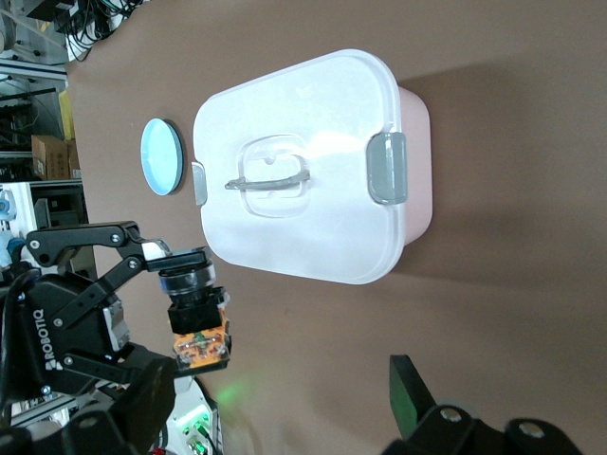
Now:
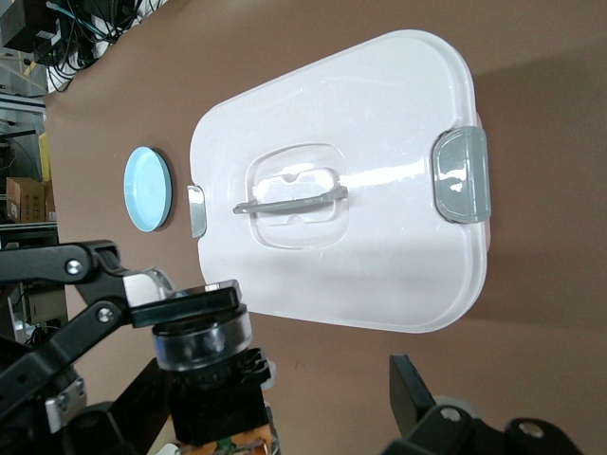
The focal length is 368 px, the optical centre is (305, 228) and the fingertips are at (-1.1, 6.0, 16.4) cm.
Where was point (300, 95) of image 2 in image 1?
[276, 94]
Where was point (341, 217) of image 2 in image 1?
[306, 194]
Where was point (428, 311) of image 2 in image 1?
[362, 267]
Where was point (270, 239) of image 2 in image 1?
[256, 209]
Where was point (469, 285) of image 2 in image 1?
[391, 250]
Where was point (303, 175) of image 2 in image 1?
[279, 160]
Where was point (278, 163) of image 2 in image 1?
[260, 148]
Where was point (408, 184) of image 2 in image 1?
[350, 172]
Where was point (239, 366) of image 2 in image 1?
[206, 294]
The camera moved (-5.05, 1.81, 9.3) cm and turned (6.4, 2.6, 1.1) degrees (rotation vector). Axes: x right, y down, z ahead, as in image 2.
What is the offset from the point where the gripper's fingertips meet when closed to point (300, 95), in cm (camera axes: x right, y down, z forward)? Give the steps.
Match in image 1: (276, 94)
Lens distortion: small
Corrected for the turn = (276, 94) rotated by (-6.4, -2.6, -1.1) degrees = (258, 139)
Parallax in y = 139 − 95 = 44 px
Pixels from centre = 139 − 228 = -89 px
Depth = (focal length × move down − pixels from centre × move ahead) / parallax = (368 × 1.81 − (-89) × 9.3) / 44 = (666.08 − (-827.7)) / 44 = 1493.78 / 44 = 33.9 cm
Right of the camera ≈ -0.5 cm
Down from the camera ≈ -12.4 cm
Offset = (right, down, depth) − fingertips = (-0.5, -12.4, 33.9) − (-1.1, 6.0, 16.4) = (0.6, -18.4, 17.5) cm
Between the fingers? no
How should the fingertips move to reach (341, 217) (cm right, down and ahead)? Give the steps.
Match in image 1: (306, 194)
Lens distortion: small
Corrected for the turn = (306, 194) rotated by (-6.4, -2.6, -1.1) degrees = (289, 235)
Parallax in x = 289 − 341 = -52 px
Pixels from centre = 289 − 305 = -16 px
Depth = (focal length × move right − pixels from centre × move ahead) / parallax = (368 × (-5.05) − (-16) × 9.3) / (-52) = (-1858.4 − (-148.8)) / (-52) = -1709.6 / (-52) = 32.9 cm
Right of the camera = (x − centre x) × depth / focal length = (341 − 305) × 32.9 / 368 = 3.2 cm
Down from the camera = (y − centre y) × depth / focal length = (217 − 228) × 32.9 / 368 = -1.0 cm
Offset = (right, down, depth) − fingertips = (3.2, -1.0, 32.9) − (-1.1, 6.0, 16.4) = (4.3, -7.0, 16.5) cm
Between the fingers? no
